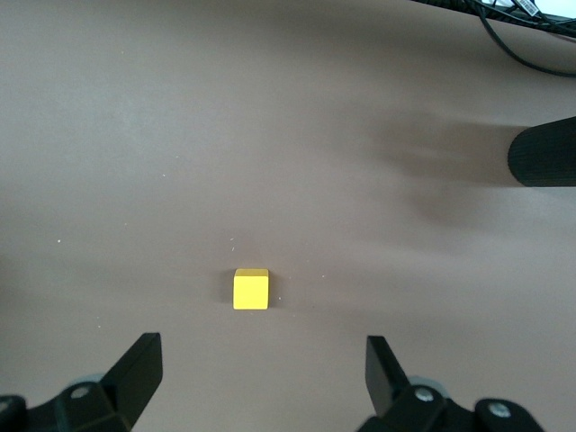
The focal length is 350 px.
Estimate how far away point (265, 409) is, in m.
0.570
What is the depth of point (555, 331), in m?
0.579
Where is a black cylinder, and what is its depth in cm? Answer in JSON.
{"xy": [543, 150], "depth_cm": 46.3}
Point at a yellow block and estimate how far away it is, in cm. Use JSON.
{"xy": [250, 281], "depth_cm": 49.8}
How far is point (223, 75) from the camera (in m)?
0.520
